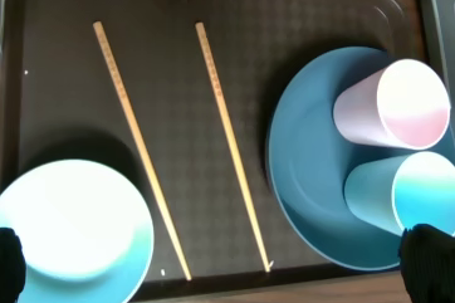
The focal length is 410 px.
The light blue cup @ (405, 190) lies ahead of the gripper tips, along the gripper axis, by 9.0 inches.
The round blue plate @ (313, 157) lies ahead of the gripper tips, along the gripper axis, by 10.5 inches.
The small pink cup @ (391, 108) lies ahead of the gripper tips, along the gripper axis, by 10.0 inches.
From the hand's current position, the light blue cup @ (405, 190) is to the right.
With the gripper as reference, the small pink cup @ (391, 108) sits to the right.
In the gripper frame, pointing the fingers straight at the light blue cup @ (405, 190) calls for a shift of 7.1 inches to the right and 6.4 inches down.
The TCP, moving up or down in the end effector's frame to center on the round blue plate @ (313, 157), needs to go 6.0 inches down.
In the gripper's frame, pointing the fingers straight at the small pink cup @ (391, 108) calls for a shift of 6.4 inches to the right and 3.6 inches down.
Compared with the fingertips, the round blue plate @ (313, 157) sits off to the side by 4.0 inches to the right.
